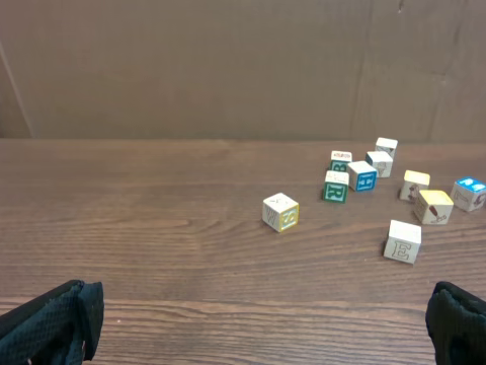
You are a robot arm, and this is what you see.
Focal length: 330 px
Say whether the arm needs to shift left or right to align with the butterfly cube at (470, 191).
right
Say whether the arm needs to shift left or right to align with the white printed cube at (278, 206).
right
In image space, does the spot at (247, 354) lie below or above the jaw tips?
Below.
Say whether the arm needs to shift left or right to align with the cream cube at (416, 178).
right
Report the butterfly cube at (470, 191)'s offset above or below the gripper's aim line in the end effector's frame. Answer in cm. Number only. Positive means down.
11.6
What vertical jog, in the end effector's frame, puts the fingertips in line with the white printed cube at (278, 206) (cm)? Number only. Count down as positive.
11.9
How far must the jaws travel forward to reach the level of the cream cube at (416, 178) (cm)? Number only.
32.0
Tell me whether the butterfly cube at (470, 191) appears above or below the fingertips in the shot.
Above.
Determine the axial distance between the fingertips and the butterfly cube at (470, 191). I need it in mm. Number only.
293
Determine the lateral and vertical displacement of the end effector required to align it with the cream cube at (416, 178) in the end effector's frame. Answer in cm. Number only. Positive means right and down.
(21.7, 11.3)
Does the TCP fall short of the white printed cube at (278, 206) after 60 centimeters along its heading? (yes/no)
No.
